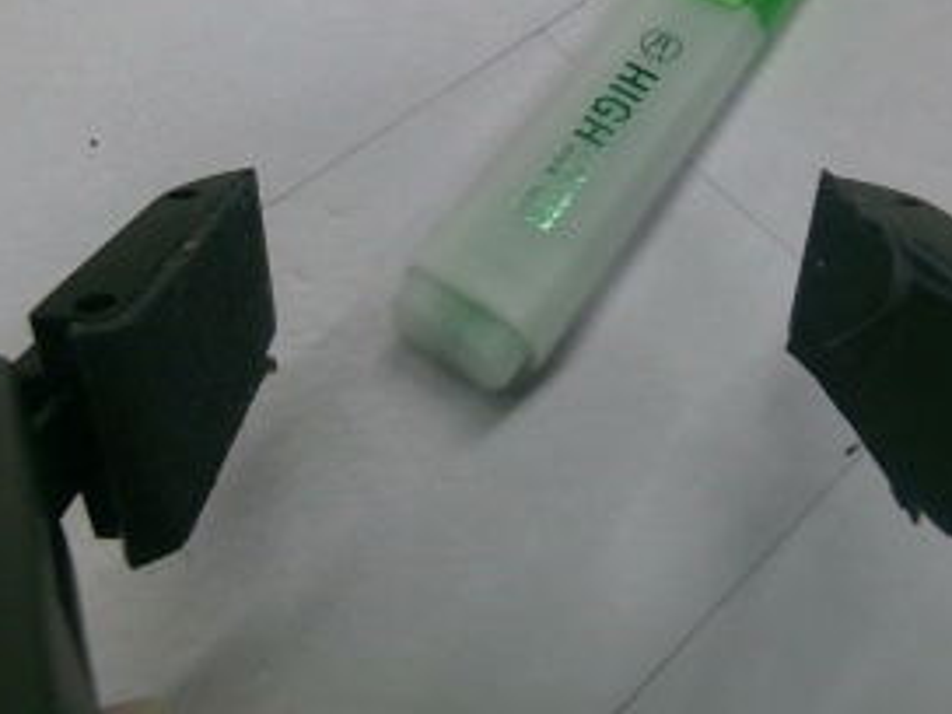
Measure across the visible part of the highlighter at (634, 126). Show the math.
Actual size ≈ 2.4 cm
Edge pixels: (564, 76), (681, 160)
Apparent size = sqrt((681 - 564)^2 + (160 - 76)^2) = 144 px
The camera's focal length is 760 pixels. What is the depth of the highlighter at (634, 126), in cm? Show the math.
Depth = focal length * actual size / apparent size = 760 * 2.4 / 144 = 12.7 cm
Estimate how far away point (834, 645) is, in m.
0.103
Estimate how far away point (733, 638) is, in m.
0.103
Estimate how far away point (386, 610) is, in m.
0.104
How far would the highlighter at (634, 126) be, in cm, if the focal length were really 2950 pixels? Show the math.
Depth = focal length * actual size / apparent size = 2950 * 2.4 / 144 = 49.2 cm
